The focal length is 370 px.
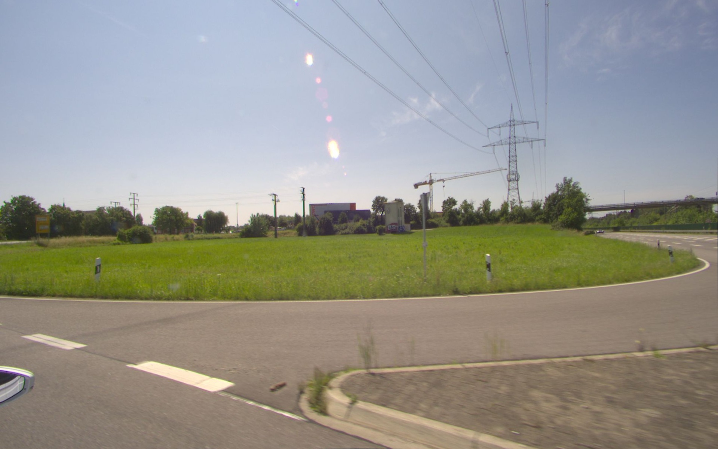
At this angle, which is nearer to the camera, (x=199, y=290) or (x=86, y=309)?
(x=86, y=309)

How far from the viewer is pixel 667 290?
10.0 m

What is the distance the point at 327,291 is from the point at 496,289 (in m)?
4.68

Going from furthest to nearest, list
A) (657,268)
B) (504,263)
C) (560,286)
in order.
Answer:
(504,263)
(657,268)
(560,286)

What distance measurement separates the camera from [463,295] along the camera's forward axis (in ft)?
32.6

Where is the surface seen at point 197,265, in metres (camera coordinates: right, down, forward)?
(-9.55, 1.91, 21.59)

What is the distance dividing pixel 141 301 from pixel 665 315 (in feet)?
36.8

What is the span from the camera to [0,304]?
28.6 feet

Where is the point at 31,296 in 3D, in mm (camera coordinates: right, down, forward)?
(-8685, 1665, 9722)

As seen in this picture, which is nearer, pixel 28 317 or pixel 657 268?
pixel 28 317

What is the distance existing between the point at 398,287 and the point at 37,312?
316 inches

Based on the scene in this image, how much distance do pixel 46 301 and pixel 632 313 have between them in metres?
13.1

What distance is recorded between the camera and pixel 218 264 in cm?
2288

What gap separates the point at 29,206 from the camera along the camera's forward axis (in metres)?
75.2

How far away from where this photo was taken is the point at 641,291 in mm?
9968

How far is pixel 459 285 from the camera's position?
10.5m

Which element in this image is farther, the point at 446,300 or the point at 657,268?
the point at 657,268

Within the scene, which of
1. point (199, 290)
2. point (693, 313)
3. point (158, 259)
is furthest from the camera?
point (158, 259)

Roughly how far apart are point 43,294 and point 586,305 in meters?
13.8

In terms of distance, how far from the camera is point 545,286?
10708 millimetres

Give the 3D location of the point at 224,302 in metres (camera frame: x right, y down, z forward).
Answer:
(-3.27, 1.65, 8.91)

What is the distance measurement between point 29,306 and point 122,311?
255cm

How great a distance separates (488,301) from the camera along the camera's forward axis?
341 inches
